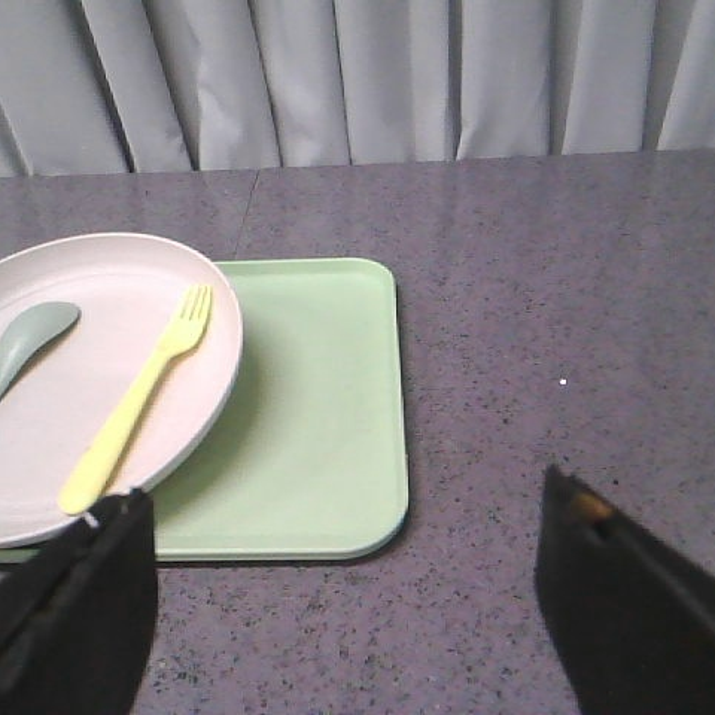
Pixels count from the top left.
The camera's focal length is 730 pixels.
As seen in the photo, from the pale-yellow fork at x=140, y=404 the gripper is off to the right.
In this photo, the way the tray at x=319, y=419 must go, left or right, to reach the pale-yellow fork at x=140, y=404 is left.
